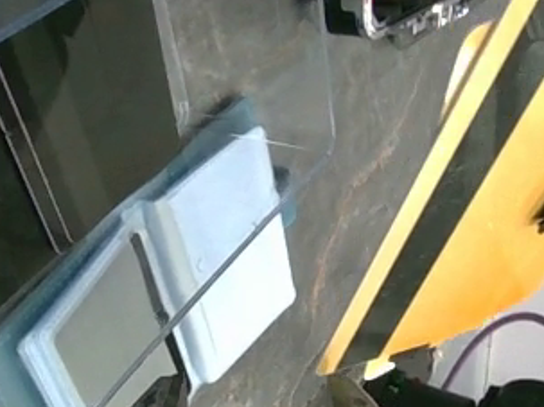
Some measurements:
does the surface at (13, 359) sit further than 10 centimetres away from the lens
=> Yes
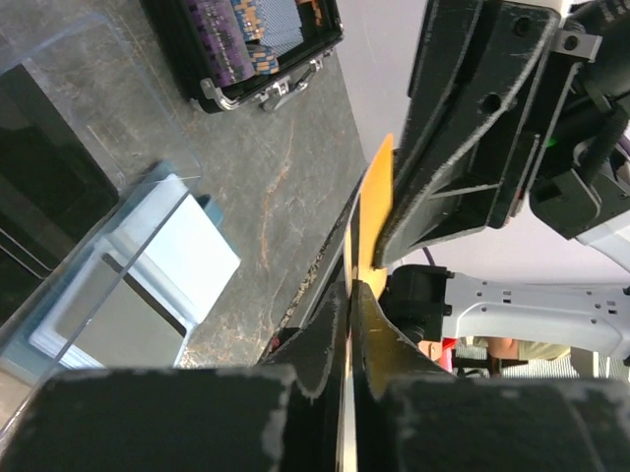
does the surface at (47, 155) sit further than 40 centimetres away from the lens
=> No
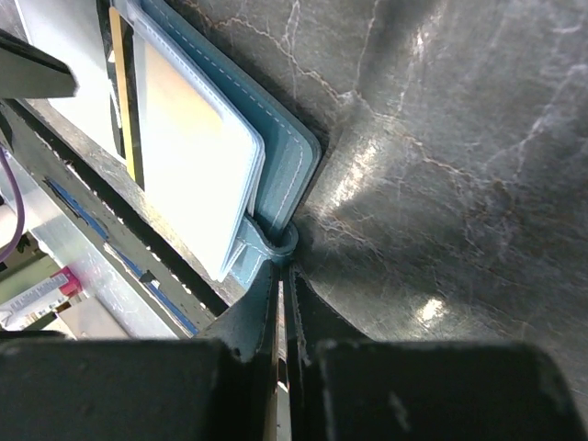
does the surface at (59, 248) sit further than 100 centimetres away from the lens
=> No
